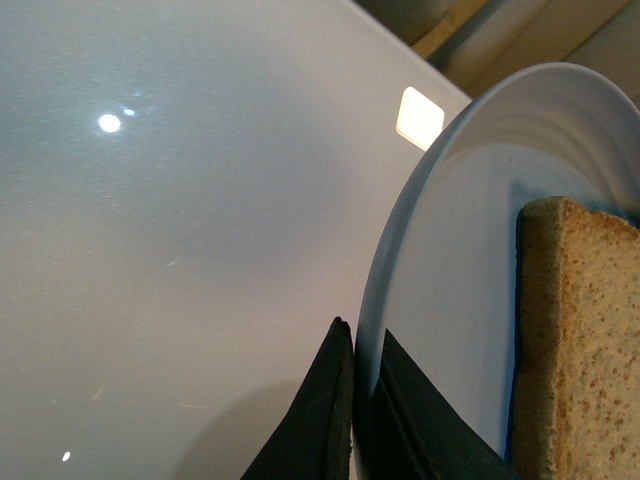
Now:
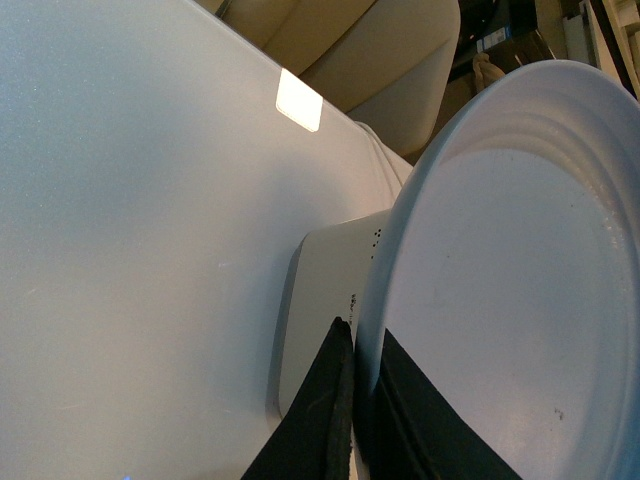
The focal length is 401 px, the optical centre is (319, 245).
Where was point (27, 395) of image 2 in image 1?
hidden
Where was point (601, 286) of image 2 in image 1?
out of view
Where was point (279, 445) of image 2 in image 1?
on the gripper
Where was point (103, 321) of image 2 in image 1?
hidden
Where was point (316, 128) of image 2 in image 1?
hidden
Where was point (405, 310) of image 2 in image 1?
moved
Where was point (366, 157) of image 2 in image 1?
hidden
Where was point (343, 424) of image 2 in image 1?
on the gripper
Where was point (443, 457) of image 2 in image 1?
on the gripper
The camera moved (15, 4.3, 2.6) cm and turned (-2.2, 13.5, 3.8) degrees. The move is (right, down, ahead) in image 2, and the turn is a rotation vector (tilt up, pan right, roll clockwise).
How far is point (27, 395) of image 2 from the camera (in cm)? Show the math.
Match in image 1: hidden, so can't triangulate
Depth by eye ~ 30.6 cm
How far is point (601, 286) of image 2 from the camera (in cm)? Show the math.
Match in image 1: out of view, so can't triangulate
Depth by eye ~ 18.1 cm
